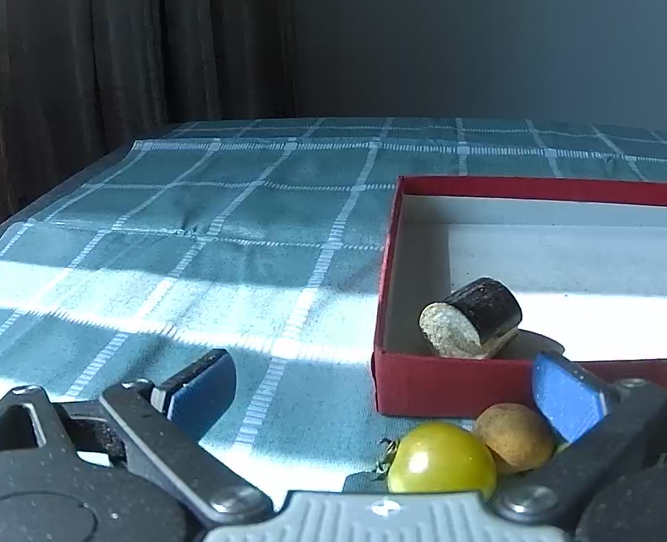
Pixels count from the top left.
The surface at column 120, row 113 from the surface at column 390, row 181, distance?
[A] 15.0 inches
[B] 5.9 inches
[C] 24.0 inches
[D] 9.4 inches
[C] 24.0 inches
Which is closer to where the photo was taken from, the surface at column 120, row 113 or the surface at column 221, row 28?
[A] the surface at column 221, row 28
[B] the surface at column 120, row 113
[B] the surface at column 120, row 113
Work out how far the surface at column 27, row 38 is from the camera's viewpoint.
[A] 61.7 inches
[B] 27.1 inches
[C] 17.9 inches
[D] 40.8 inches
[B] 27.1 inches
the surface at column 390, row 181 further from lens than the surface at column 585, row 240
[A] No
[B] Yes
[B] Yes
